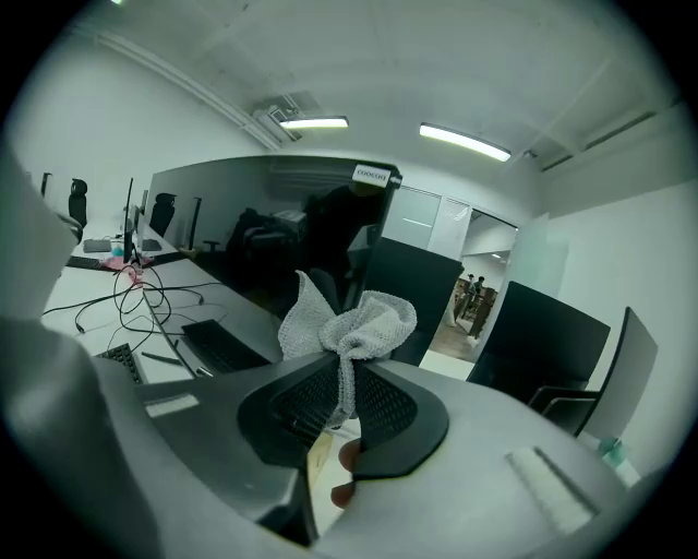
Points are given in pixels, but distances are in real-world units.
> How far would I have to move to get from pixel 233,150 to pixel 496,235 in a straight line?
The estimated distance from pixel 496,235 to pixel 233,150 is 4.84 meters.
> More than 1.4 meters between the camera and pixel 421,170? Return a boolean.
True
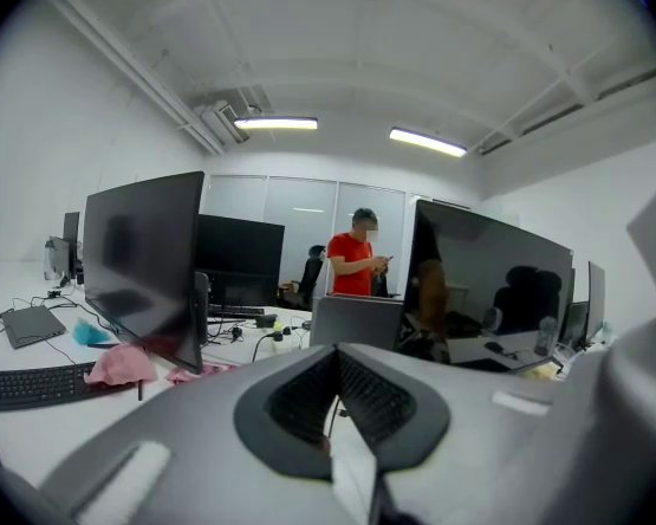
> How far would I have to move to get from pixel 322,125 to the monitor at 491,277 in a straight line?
The estimated distance from the monitor at 491,277 to pixel 322,125 is 3.43 meters.
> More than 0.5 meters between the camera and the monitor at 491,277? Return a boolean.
False
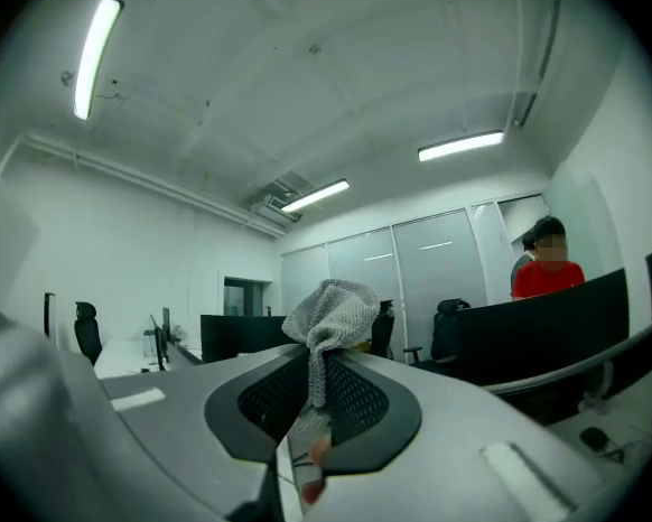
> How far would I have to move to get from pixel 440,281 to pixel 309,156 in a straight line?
The estimated distance from pixel 309,156 to pixel 440,281 is 2.59 meters.
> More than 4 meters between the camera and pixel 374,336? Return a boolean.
False
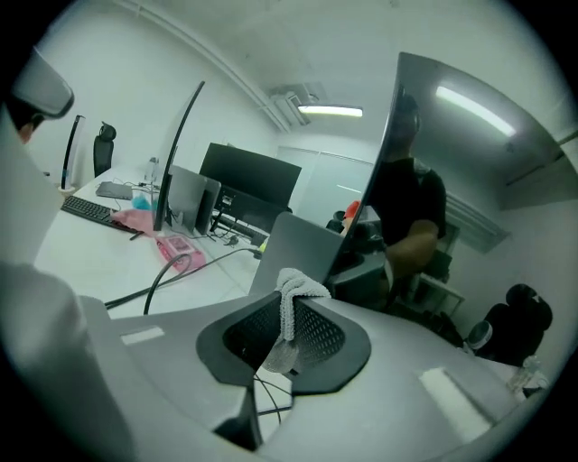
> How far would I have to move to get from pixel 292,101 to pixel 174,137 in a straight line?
The estimated distance from pixel 174,137 to pixel 292,101 is 3.06 meters.
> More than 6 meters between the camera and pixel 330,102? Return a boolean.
False
